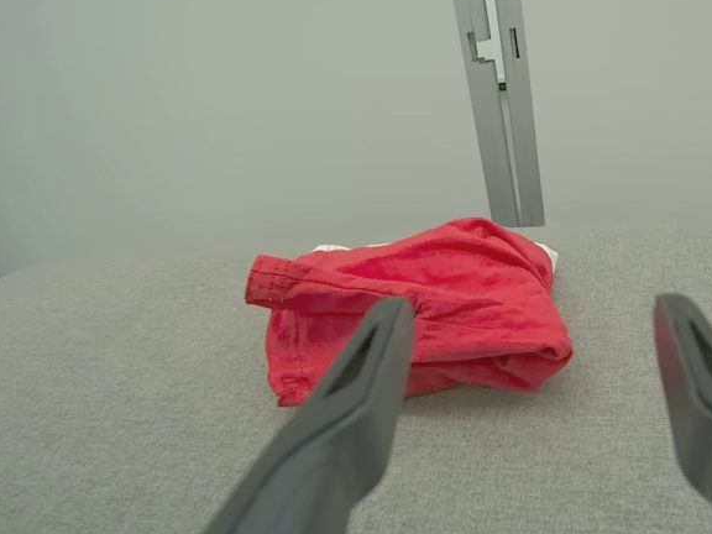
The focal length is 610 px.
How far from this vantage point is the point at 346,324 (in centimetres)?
33.5

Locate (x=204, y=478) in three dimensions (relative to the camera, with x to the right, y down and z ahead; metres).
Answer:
(-0.072, 0.105, 0.328)

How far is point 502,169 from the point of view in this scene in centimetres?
81.5

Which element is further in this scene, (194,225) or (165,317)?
(194,225)

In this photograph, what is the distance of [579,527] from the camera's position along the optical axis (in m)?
0.234

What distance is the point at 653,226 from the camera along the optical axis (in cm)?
44.8

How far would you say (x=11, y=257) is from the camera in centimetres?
130.7

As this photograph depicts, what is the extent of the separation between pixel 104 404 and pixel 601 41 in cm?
62.2

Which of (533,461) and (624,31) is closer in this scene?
(533,461)

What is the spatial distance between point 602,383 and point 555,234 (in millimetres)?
206

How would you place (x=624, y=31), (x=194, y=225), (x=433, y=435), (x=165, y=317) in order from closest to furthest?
1. (x=433, y=435)
2. (x=165, y=317)
3. (x=624, y=31)
4. (x=194, y=225)

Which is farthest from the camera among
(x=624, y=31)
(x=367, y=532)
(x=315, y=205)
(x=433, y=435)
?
(x=315, y=205)

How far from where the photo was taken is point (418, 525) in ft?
0.860

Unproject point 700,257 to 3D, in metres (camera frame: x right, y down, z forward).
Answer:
(0.237, -0.006, 0.385)

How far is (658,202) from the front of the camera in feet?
2.426

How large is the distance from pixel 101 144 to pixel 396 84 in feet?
1.688

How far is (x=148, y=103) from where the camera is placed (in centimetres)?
100.1

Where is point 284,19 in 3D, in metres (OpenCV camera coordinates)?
(-0.089, -0.326, 0.845)

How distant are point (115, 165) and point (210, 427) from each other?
82.3cm

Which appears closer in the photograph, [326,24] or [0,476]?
[0,476]

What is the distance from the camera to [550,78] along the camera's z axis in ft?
2.388

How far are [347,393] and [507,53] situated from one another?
0.734 m

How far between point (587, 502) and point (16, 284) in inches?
24.70
